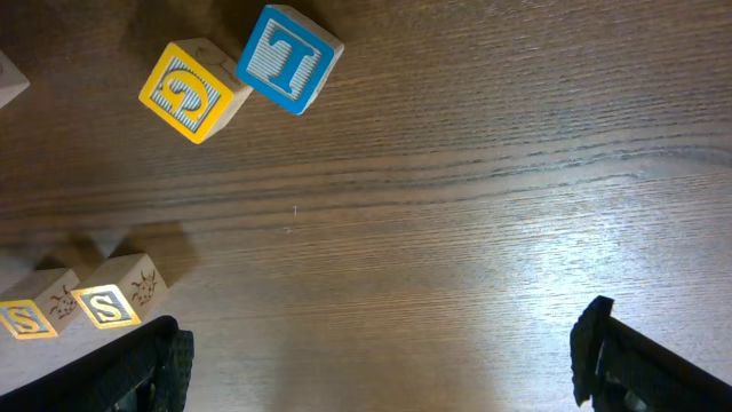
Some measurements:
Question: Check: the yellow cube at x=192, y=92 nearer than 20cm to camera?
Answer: Yes.

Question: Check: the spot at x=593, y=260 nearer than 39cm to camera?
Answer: Yes.

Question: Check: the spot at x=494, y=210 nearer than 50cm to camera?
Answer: Yes.

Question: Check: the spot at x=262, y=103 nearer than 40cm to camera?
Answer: Yes.

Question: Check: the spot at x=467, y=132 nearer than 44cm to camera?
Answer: Yes.

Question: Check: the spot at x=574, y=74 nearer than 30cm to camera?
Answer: Yes.

